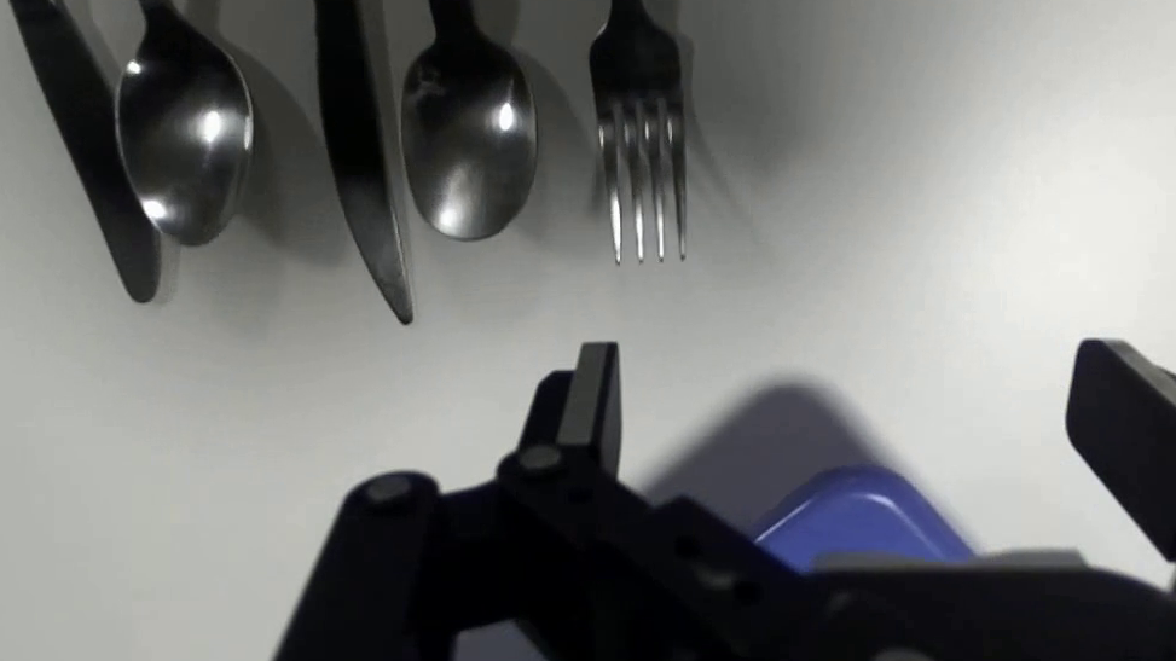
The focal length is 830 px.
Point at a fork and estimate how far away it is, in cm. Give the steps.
Pixel: (636, 71)
Opposite edges: (588, 57), (680, 51)
Apparent size = √((680 - 588)² + (57 - 51)²) = 92 px
True size ≈ 2.7 cm
Distance from the camera = focal length × true size / apparent size = 830 × 2.7 / 92 = 24.4 cm
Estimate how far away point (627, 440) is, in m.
0.280
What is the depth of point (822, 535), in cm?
27.5
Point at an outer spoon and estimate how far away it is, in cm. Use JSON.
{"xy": [185, 131], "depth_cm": 23.3}
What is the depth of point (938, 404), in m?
0.273
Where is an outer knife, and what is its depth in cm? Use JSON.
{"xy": [75, 125], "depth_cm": 24.7}
